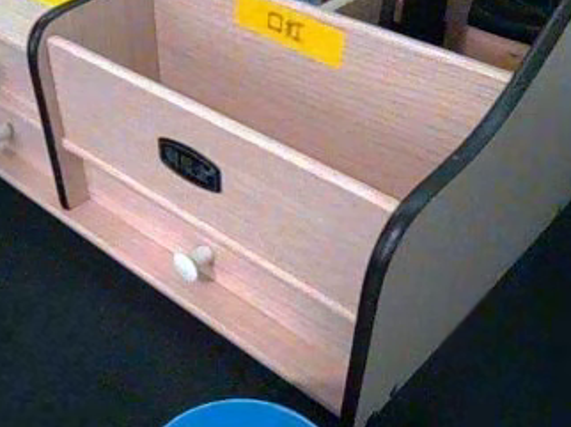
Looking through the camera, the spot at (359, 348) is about 8 inches away.
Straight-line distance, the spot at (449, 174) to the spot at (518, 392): 4 inches.
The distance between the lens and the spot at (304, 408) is 10 inches.
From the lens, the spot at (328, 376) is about 10 inches away.
